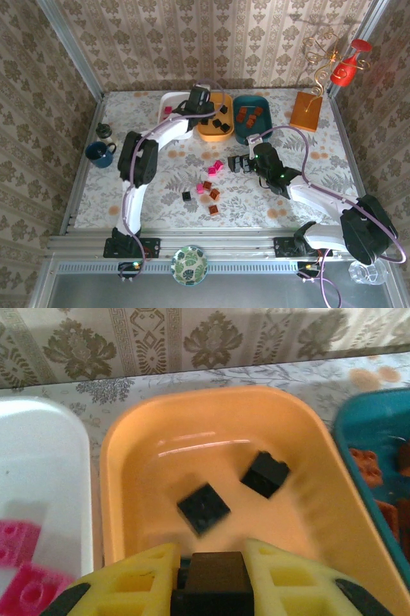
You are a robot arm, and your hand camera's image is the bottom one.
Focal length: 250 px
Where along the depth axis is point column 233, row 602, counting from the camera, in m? Point column 233, row 602 sits about 0.063 m away.
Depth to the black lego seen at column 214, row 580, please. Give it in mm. I'd estimate 69 mm.
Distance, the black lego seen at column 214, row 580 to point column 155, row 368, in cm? My estimate is 27.5 cm.
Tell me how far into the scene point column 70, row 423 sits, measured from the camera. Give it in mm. 173 mm from the camera.
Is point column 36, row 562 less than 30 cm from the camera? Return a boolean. true
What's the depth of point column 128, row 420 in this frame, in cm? Roughly 17.7 cm from the viewpoint.
